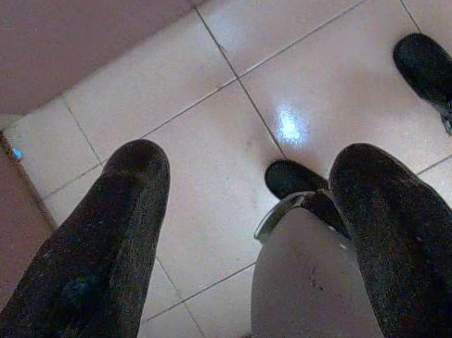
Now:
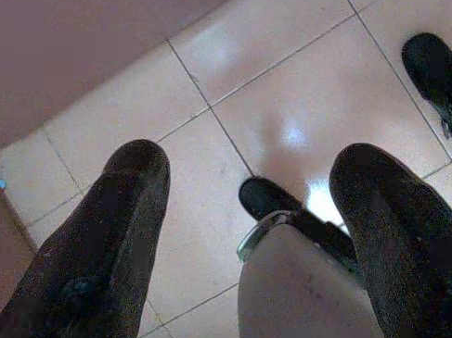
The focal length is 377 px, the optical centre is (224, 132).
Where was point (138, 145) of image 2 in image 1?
on the gripper
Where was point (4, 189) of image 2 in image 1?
[20, 159]
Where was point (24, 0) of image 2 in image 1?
out of view
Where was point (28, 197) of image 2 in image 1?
[47, 167]
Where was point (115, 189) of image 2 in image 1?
on the gripper
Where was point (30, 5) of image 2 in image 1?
out of view
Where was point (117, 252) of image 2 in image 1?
on the gripper
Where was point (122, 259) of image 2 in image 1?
on the gripper
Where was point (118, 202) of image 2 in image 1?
on the gripper
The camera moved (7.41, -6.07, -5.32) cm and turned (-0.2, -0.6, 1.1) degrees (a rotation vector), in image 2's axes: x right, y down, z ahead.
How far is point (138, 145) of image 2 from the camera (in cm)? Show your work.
Match in image 1: it moves with the camera, so can't triangulate
Depth by eye ≈ 9.9 cm
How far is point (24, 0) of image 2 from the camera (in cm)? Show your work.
Match in image 1: out of view, so can't triangulate
Depth by eye ≈ 33.8 cm
